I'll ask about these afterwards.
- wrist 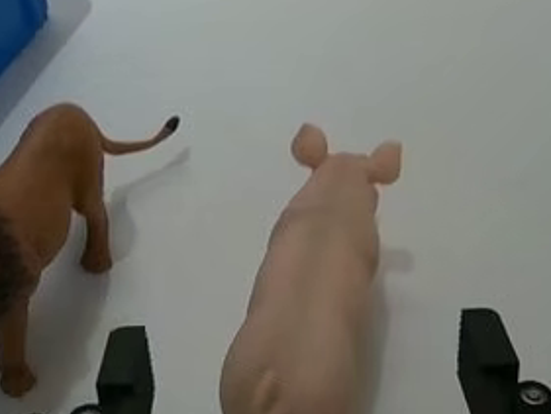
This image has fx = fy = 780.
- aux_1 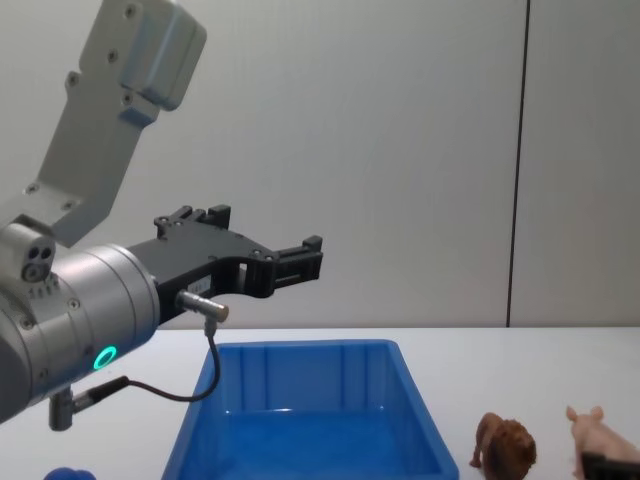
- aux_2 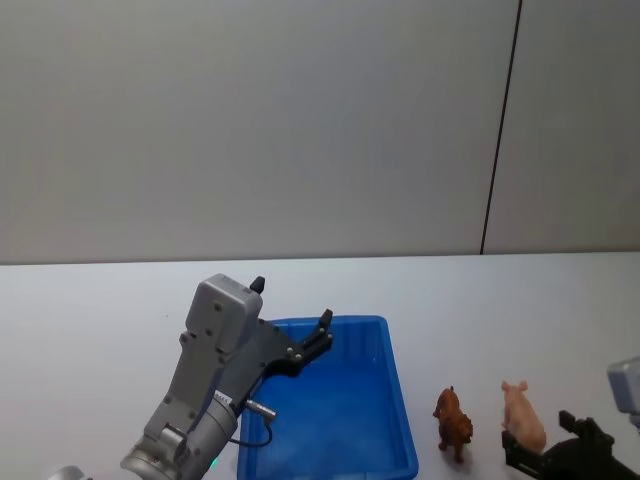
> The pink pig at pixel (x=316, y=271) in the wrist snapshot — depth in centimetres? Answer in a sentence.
The camera depth at the pink pig at pixel (x=316, y=271) in the wrist snapshot is 18.4 centimeters.
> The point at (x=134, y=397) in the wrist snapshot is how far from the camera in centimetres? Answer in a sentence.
Looking through the camera, the point at (x=134, y=397) in the wrist snapshot is about 16.2 centimeters away.
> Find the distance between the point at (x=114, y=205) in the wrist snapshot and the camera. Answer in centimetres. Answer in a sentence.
The camera sees the point at (x=114, y=205) in the wrist snapshot at a depth of 26.2 centimeters.
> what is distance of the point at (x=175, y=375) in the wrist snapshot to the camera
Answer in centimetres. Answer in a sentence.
The camera is separated from the point at (x=175, y=375) in the wrist snapshot by 22.0 centimeters.
